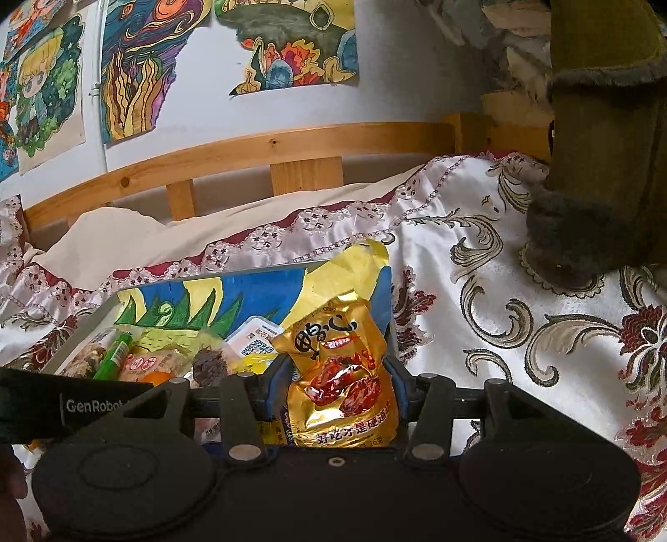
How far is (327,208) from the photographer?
0.391 meters

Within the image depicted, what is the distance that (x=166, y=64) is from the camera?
0.394 metres

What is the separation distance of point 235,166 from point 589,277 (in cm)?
47.8

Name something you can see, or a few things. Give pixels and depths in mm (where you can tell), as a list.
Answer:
- gold snack bag [338,375]: 134 mm
- olive fur-trimmed garment [596,167]
- satin bedspread [521,334]: 192 mm

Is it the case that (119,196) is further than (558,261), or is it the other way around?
(119,196)

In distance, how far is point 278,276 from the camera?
0.309 meters

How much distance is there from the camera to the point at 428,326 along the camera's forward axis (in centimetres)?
22.3

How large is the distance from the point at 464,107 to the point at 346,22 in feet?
0.884

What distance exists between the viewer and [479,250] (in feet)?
0.826

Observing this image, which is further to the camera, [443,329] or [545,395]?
[443,329]

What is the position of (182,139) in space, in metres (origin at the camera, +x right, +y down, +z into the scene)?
(-0.277, -0.267, 0.465)

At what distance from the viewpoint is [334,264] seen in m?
0.296

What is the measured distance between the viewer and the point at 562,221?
0.497 feet

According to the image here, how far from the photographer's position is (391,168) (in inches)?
18.75

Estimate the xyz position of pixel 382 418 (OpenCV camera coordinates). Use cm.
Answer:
(1.9, 5.5, 12.3)

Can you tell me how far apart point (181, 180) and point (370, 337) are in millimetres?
451

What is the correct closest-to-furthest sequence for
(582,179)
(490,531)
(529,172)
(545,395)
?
(490,531) < (582,179) < (545,395) < (529,172)

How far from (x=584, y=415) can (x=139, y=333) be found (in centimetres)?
38.7
